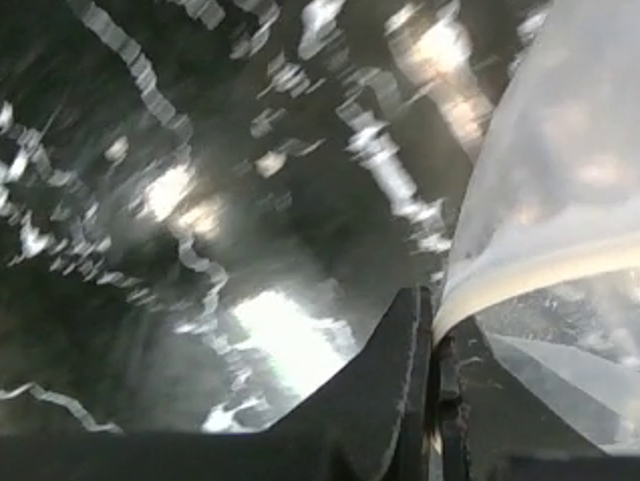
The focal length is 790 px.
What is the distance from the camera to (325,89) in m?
0.28

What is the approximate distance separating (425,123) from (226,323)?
0.10 m

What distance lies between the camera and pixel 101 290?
0.26 metres

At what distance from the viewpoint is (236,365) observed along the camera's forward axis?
272mm

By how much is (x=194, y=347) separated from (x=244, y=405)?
0.087 ft

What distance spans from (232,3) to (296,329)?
0.11 metres

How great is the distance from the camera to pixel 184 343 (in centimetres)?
26.6

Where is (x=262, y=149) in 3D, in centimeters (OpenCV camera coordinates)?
(-1.9, -3.1, 27.0)

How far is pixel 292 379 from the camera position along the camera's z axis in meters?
0.28

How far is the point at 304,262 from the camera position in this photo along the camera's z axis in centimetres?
27.7

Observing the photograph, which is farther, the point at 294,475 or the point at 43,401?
the point at 43,401

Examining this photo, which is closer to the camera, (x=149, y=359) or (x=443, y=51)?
(x=149, y=359)

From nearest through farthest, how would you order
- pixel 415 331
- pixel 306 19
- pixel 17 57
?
pixel 415 331
pixel 17 57
pixel 306 19

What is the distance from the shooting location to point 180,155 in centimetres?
26.2

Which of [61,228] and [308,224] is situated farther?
[308,224]

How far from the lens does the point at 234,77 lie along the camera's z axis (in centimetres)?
26.6

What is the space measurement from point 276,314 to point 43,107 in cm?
9.8

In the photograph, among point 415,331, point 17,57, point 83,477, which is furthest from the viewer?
point 17,57

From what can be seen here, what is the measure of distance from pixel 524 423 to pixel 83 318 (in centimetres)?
19.7

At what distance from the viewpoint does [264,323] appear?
0.898 ft

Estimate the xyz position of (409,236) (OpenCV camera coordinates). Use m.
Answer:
(0.033, -0.002, 0.288)

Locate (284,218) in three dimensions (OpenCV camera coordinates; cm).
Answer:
(-1.1, -0.8, 27.4)

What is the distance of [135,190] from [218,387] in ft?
0.23
